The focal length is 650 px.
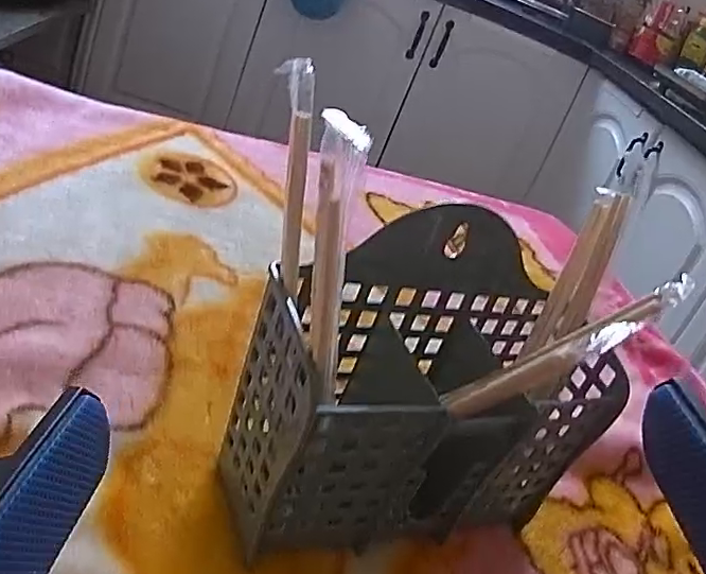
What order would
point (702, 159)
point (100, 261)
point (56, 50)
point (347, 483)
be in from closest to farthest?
1. point (347, 483)
2. point (100, 261)
3. point (702, 159)
4. point (56, 50)

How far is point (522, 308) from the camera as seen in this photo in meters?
0.35

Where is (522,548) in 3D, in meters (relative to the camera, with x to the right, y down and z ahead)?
(0.096, 0.152, 0.348)

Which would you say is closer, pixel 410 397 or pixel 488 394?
pixel 488 394

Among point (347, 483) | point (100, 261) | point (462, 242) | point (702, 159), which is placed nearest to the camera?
point (347, 483)

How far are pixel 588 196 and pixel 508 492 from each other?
1183 mm

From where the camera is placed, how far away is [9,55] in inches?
52.57

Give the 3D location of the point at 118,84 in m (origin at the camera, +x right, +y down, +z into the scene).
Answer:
(-0.617, -0.516, 1.570)

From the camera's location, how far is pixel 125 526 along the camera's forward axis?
0.27 metres

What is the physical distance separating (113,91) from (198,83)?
23.8 cm

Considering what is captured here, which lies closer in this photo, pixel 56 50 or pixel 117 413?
pixel 117 413

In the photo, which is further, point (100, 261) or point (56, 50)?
point (56, 50)

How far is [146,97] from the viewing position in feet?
5.22

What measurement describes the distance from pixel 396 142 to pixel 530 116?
0.35m

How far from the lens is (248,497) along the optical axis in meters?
0.28

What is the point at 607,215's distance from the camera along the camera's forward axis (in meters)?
0.33

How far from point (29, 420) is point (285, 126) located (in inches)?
55.95

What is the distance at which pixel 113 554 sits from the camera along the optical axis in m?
0.26

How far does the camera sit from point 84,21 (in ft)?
4.69

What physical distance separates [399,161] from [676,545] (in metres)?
1.39

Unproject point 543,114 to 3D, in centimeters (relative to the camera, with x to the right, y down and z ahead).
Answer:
(49.1, -43.9, 159.3)

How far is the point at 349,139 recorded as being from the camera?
0.578 feet

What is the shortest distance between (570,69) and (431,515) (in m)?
1.47
